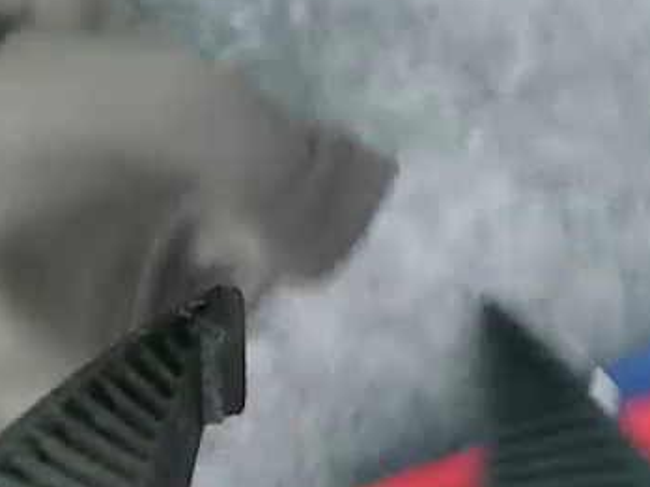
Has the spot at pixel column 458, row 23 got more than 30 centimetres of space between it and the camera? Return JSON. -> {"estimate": false}
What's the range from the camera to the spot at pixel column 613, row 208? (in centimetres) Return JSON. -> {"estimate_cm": 16.6}
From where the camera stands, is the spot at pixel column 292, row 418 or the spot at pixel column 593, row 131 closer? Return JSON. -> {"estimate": "spot at pixel column 593, row 131"}
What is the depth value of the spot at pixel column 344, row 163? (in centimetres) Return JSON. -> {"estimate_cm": 15.7}
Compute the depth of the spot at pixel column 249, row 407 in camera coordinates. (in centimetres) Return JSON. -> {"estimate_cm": 19.4}
